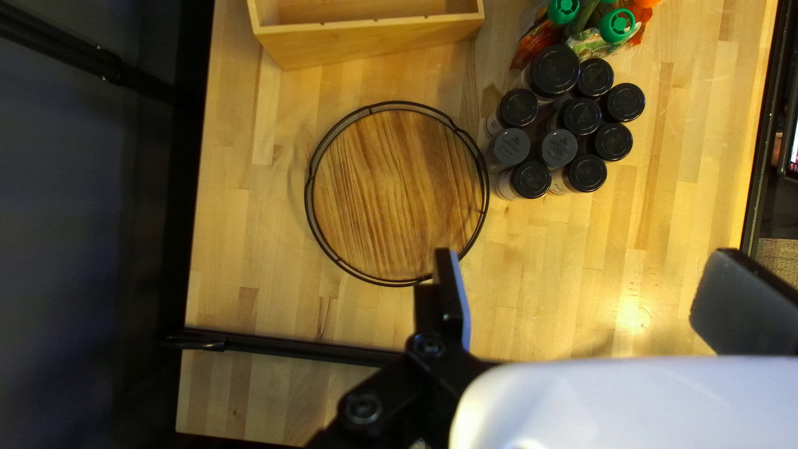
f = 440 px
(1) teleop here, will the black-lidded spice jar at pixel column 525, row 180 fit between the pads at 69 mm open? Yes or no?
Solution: Yes.
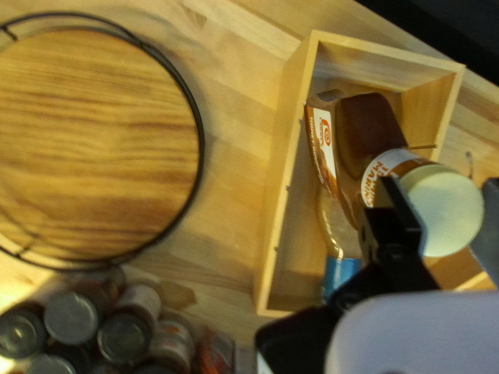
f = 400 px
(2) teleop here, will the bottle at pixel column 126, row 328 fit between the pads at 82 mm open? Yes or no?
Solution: Yes.
